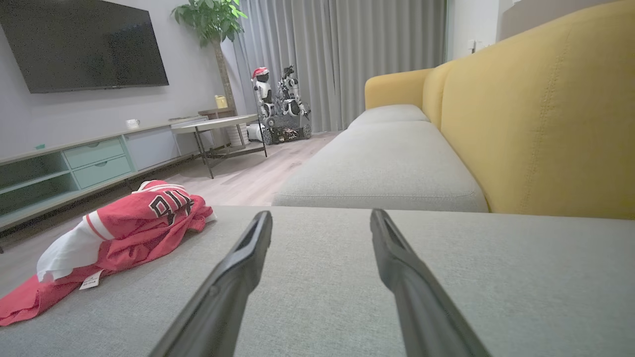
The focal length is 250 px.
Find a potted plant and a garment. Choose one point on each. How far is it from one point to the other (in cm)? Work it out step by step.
Potted plant: pixel (210, 15), depth ≈ 279.5 cm
Garment: pixel (131, 232), depth ≈ 36.4 cm
Gap in the image plane ≈ 239.8 cm
Depth gap = 279.5 - 36.4 = 243.1 cm
Distance = √(gap in the image plane² + depth gap²) = √(239.8² + 243.1²) = 341.5 cm
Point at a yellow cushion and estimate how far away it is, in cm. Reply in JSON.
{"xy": [539, 122], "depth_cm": 41.4}
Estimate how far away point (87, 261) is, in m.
0.335
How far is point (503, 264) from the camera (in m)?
0.267
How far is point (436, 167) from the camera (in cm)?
65.9
